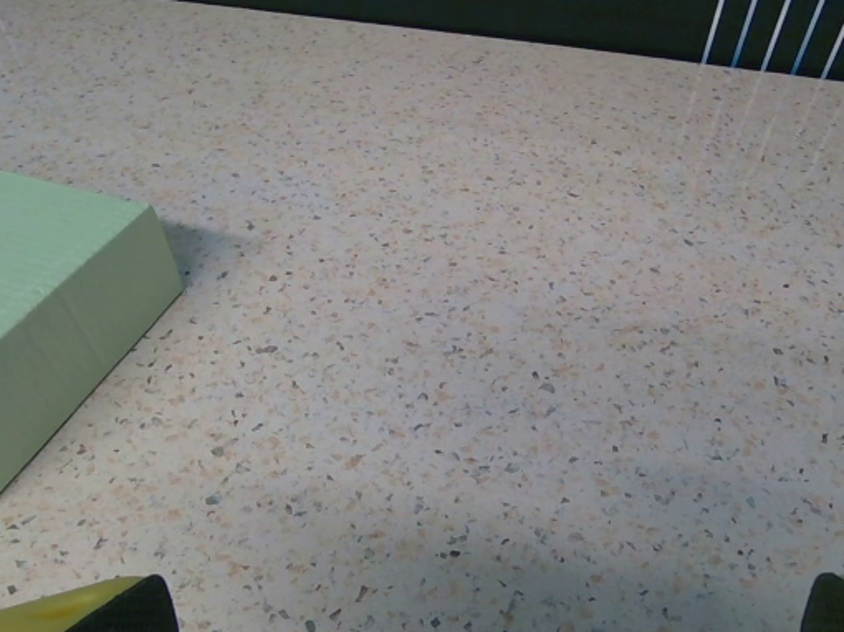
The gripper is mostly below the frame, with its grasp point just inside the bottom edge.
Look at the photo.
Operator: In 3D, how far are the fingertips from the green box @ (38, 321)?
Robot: Something like 175mm.
